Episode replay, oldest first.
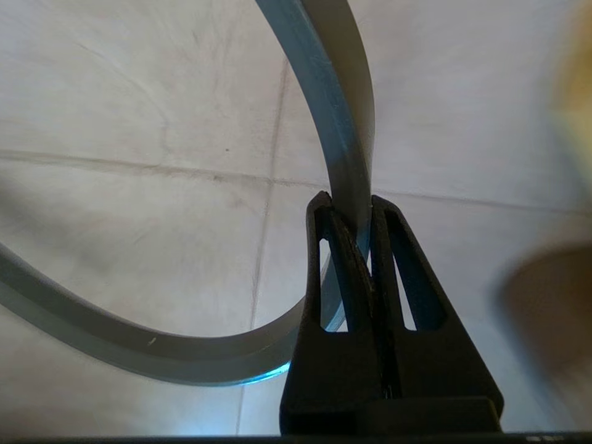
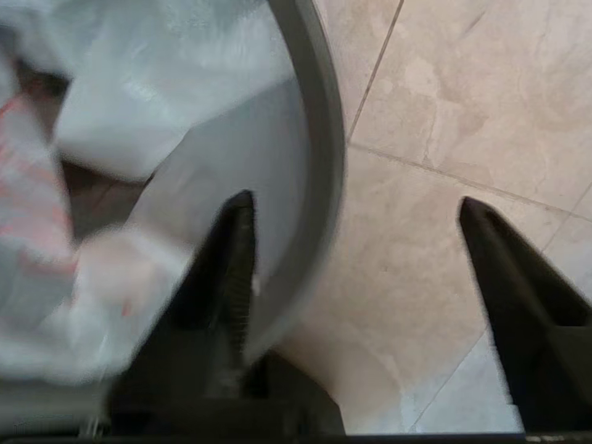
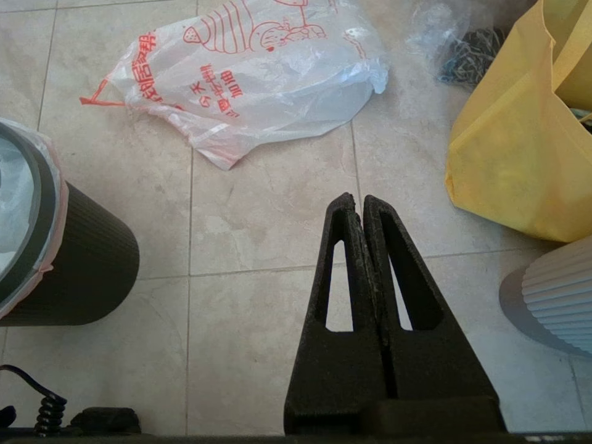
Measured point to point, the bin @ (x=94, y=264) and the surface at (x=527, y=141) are 24.2 inches apart.
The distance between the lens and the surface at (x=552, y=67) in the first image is 9.2 inches.
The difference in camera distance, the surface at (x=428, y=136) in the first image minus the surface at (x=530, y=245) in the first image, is -2.2 inches.
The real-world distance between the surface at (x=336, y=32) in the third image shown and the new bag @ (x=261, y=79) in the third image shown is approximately 6.9 inches.
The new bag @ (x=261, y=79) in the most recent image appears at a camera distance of 27.1 inches.
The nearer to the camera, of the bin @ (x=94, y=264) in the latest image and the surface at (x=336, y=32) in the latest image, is the bin @ (x=94, y=264) in the latest image.
